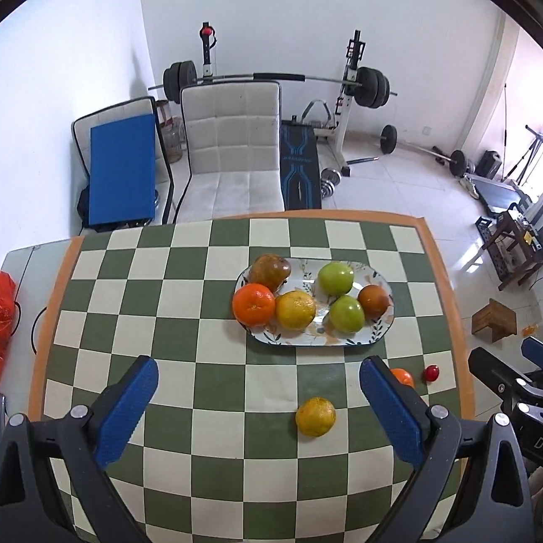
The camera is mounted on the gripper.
Width across the dark orange at (254, 306), please. [millimeters]
Roughly 64 millimetres.

Tell me how wide the brown pear is. [millimeters]
It's about 58 millimetres across.

the yellow citrus at (314, 417) vs the brown pear, which is further away
The more distant is the brown pear.

